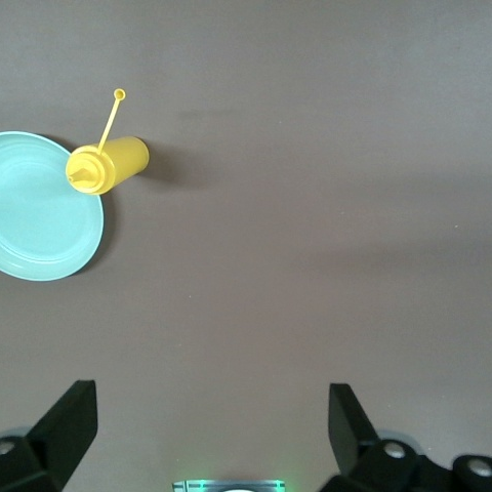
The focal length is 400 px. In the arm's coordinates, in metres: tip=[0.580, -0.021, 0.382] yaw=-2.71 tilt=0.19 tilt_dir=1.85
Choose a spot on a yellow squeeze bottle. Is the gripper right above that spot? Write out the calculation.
Yellow squeeze bottle: pixel (97, 168)
Where the gripper would land: (239, 207)
Error right in the picture ≈ -0.125 m
Error up in the picture ≈ 0.068 m
Picture right, in the arm's axes = (cos(yaw), sin(yaw)) = (cos(-2.71), sin(-2.71)) = (-0.908, -0.418)
Picture up, in the arm's axes = (-sin(yaw), cos(yaw)) = (0.418, -0.908)
Move = error right × picture right + error up × picture up = -0.125 × (-0.908, -0.418) + 0.068 × (0.418, -0.908) = (0.142, -0.009) m
Goal = tip + move = (0.580, -0.021) + (0.142, -0.009) = (0.722, -0.030) m
Distance to move = √(0.142² + (-0.009)²) = 0.142 m
Lined up (within 0.02 m)? 0.142 ≥ 0.02, so no
